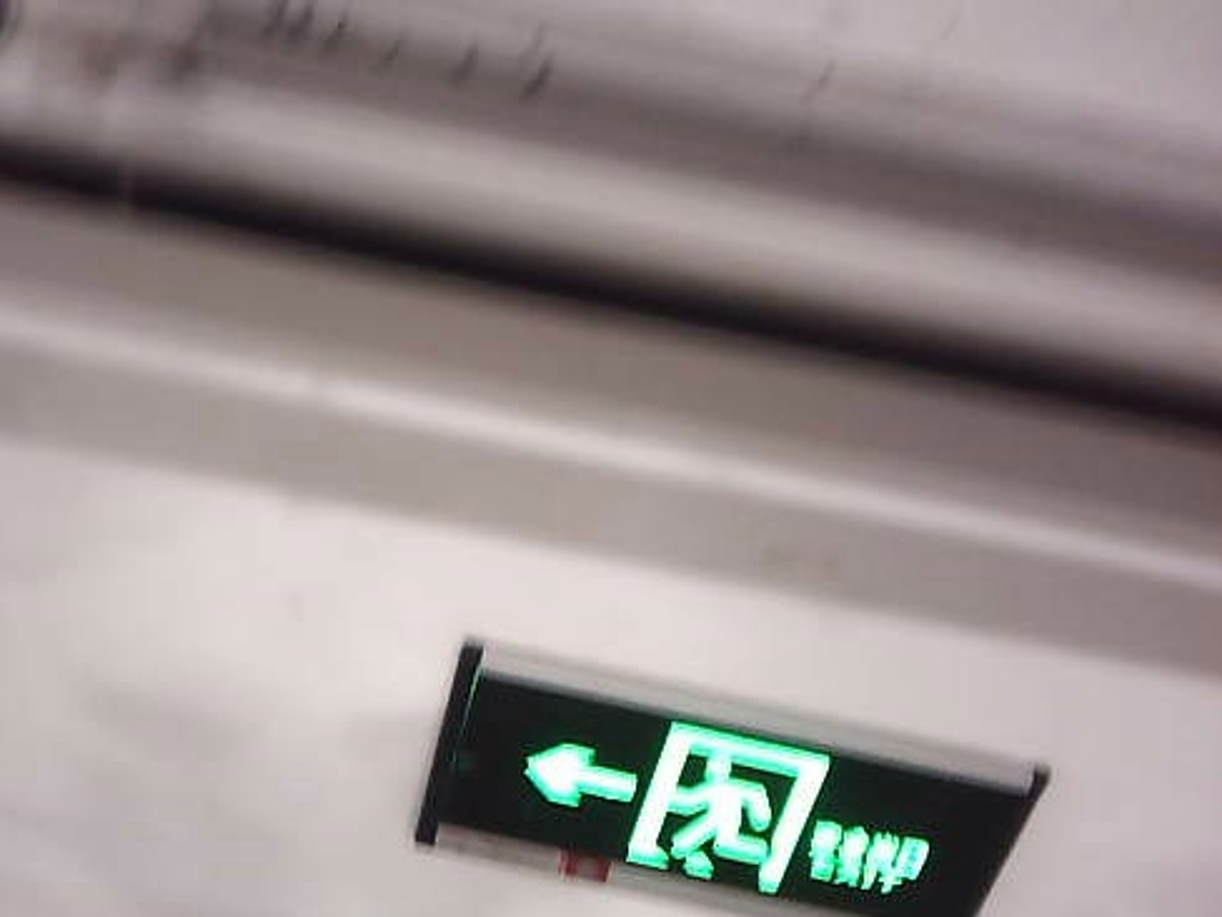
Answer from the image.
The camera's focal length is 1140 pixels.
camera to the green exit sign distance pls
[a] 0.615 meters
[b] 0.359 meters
a
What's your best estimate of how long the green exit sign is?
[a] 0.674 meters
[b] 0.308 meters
b
